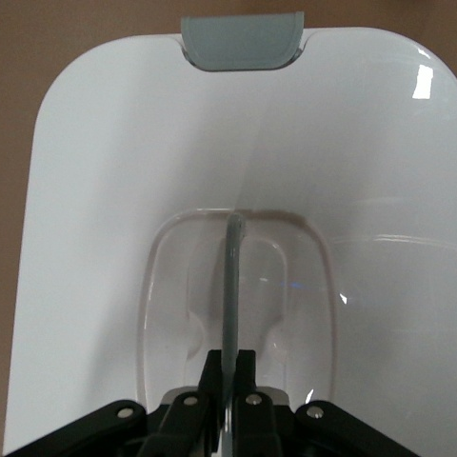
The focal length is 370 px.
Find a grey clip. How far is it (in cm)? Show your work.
Pixel: (228, 43)
Opposite edges: (184, 45), (300, 40)
Apparent size = √((300 − 184)² + (45 − 40)²) = 116 px
Physical size ≈ 5.6 cm
Distance from the camera = focal length × physical size ÷ apparent size = 370 × 5.6 ÷ 116 = 17.9 cm
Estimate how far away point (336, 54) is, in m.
0.177
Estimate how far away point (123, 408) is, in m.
0.110
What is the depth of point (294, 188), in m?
0.193
